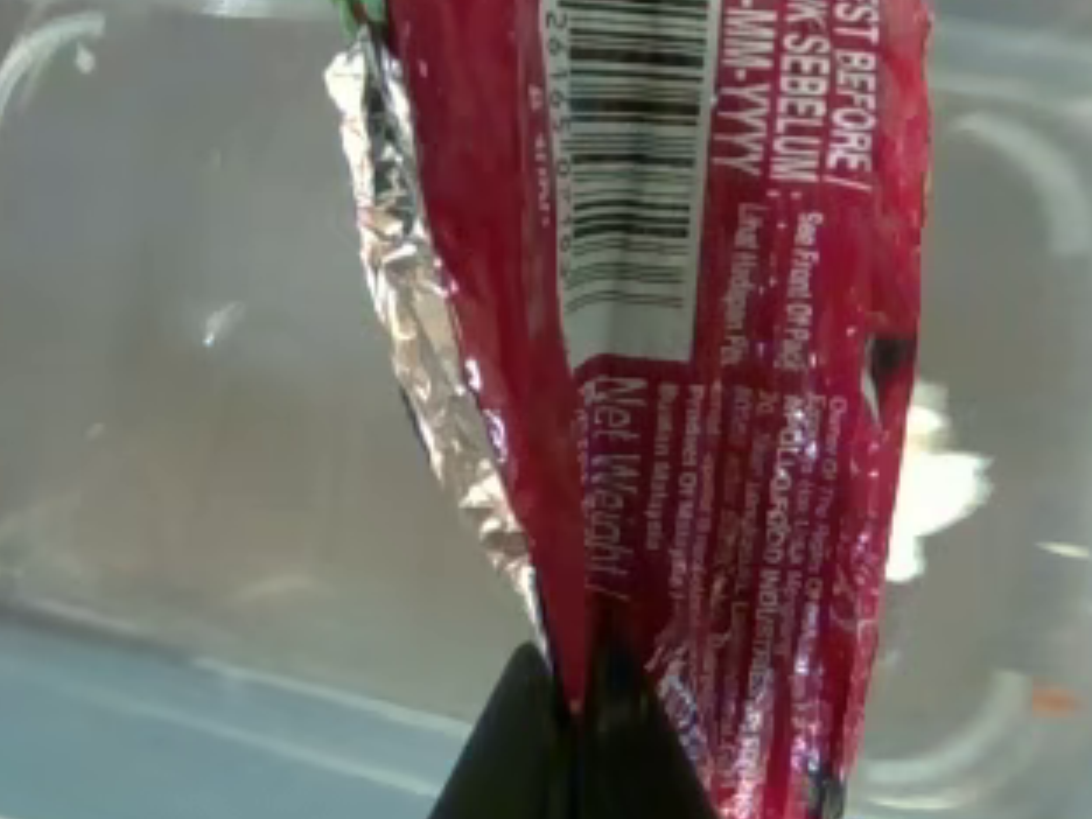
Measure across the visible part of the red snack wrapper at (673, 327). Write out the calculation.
Real size ~ 4.4 cm
Endpoints: (403, 381), (918, 279)
Size in pixels = sqrt((918 - 403)**2 + (381 - 279)**2) = 525 px
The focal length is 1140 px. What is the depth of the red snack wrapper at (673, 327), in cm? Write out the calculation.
Depth = focal length * real size / size in pixels = 1140 * 4.4 / 525 = 9.6 cm
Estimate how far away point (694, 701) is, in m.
0.093
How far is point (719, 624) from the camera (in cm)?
9.4
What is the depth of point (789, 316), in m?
0.093
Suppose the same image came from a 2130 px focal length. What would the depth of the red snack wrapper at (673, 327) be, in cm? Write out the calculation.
Depth = focal length * real size / size in pixels = 2130 * 4.4 / 525 = 17.9 cm
